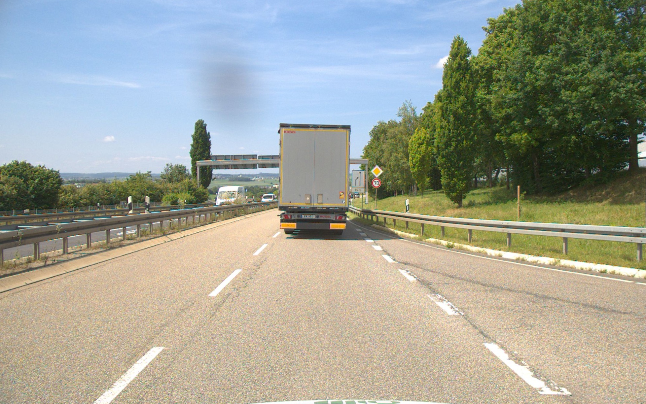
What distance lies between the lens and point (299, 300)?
821 cm

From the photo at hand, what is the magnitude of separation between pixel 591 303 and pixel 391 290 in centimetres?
305

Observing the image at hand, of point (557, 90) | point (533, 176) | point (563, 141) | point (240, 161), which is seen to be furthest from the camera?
point (240, 161)

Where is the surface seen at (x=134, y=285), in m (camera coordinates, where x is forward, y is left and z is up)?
(9.39, 3.35, -1.43)

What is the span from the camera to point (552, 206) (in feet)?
89.8

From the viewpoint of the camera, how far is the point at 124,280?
9922 mm

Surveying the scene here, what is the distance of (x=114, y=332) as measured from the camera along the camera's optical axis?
6.15 m

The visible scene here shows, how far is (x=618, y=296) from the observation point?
8523 millimetres

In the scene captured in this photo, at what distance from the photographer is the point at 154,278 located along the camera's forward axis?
10.1 metres

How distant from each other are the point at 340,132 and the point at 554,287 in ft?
35.4

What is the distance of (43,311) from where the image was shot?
7300mm

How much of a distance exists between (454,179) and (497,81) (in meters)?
6.58

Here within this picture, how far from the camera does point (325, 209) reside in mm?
19051

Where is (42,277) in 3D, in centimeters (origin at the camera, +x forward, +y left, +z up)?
(989, 520, -137)

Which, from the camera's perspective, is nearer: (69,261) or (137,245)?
(69,261)

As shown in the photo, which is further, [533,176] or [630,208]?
[533,176]

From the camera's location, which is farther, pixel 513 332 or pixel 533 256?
pixel 533 256

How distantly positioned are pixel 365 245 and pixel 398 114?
49836 mm

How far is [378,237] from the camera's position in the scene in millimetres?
21177

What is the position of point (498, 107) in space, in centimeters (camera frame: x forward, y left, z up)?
(3145, -988, 502)

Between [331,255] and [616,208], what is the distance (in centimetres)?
1392

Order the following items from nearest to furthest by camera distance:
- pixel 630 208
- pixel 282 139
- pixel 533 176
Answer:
pixel 282 139 → pixel 630 208 → pixel 533 176

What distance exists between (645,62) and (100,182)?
60.9m
